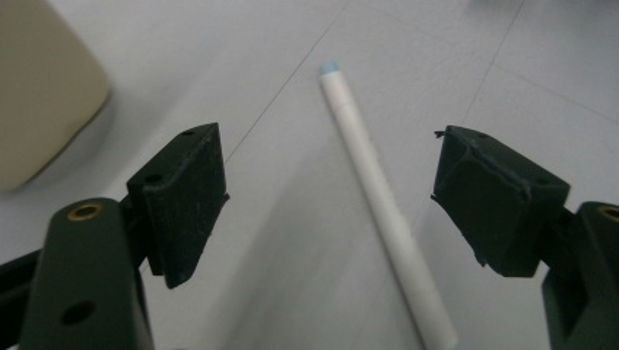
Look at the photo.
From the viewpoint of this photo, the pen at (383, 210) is fifteen centimetres away.
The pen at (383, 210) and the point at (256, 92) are nine centimetres apart.
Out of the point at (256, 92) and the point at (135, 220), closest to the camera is the point at (135, 220).
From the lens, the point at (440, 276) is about fourteen centimetres away.
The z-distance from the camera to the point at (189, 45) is eighteen centimetres.
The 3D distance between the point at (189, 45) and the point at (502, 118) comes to eighteen centimetres.
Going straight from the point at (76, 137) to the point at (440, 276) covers nineteen centimetres.
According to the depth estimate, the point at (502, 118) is seventeen centimetres from the camera.
